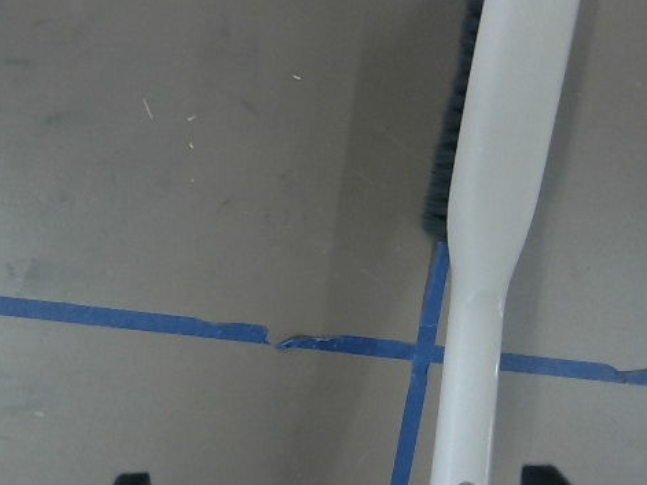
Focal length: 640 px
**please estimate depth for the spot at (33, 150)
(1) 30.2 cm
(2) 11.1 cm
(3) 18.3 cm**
1

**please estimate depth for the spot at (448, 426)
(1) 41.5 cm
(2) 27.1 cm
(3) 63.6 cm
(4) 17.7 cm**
2

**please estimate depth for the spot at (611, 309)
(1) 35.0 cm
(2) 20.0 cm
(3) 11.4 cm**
1

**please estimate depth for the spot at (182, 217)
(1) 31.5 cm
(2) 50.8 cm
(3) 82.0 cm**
1

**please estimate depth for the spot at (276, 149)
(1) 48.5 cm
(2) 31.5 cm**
2

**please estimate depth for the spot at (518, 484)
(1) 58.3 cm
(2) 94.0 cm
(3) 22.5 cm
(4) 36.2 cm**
4

